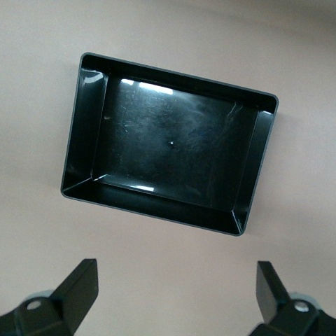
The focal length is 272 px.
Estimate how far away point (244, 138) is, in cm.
53.7
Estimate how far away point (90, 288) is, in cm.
14.0
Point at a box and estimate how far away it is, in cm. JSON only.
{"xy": [77, 161], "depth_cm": 48.8}
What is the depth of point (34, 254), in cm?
58.3
